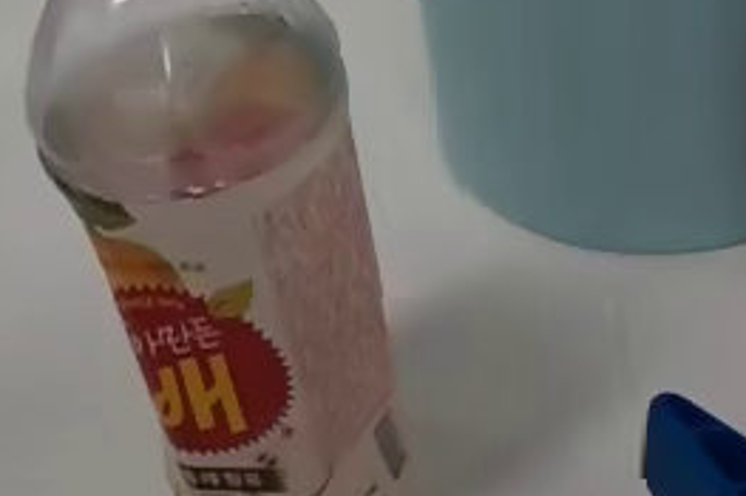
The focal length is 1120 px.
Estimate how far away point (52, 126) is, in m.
0.220
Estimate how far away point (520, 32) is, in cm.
33.5
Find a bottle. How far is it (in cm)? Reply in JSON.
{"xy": [197, 120], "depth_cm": 21.1}
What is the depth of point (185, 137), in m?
0.212
